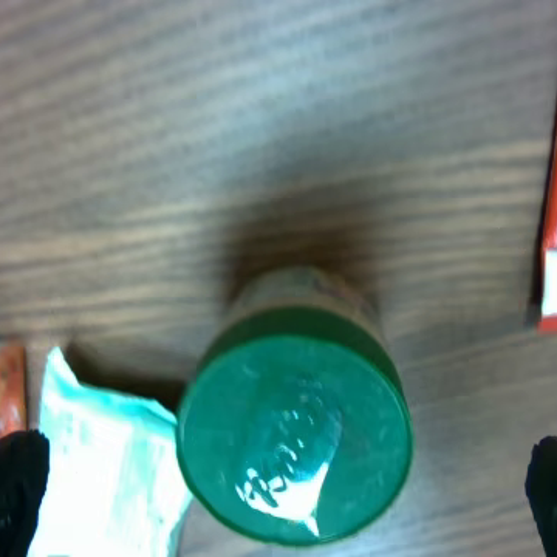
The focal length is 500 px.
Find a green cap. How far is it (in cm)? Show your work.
Position in the image: (293, 412)
Edges: (178, 426), (409, 426)
Apparent size = 409 - 178 = 231 px
Physical size ≈ 6.1 cm
Distance from the camera = focal length × physical size / apparent size = 500 × 6.1 / 231 = 13.2 cm
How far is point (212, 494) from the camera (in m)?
0.136
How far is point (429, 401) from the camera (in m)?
0.222
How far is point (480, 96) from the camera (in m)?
0.191
